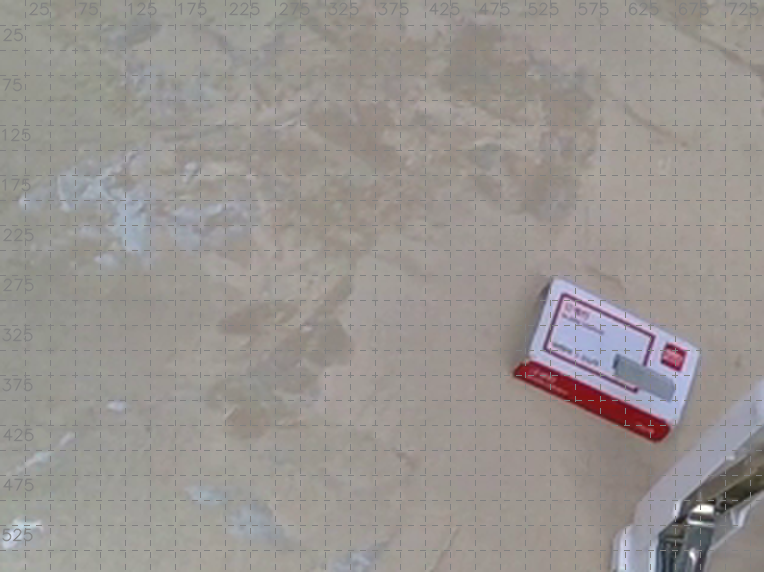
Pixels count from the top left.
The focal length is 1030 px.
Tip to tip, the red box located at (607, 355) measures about 0.068 m.
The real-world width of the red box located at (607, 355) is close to 0.041 m.
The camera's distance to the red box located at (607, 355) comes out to 0.408 m.
